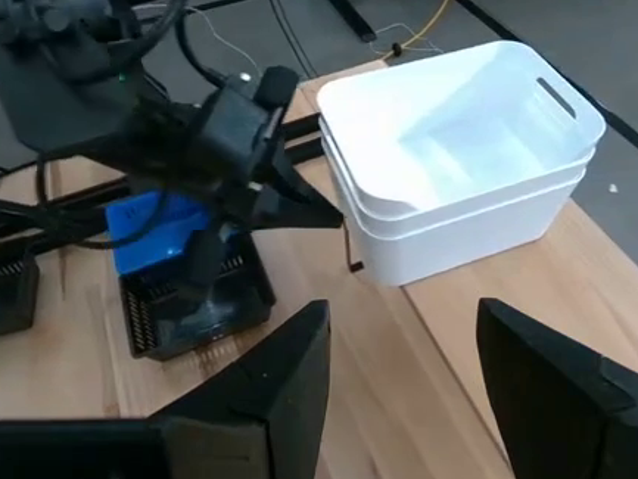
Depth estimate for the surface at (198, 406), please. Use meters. 0.063 m
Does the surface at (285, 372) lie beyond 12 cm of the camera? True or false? false
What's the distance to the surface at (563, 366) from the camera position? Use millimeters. 70 mm
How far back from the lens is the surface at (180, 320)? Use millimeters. 589 mm
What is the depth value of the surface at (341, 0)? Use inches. 105.7 in
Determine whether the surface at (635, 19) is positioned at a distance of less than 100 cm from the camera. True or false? false
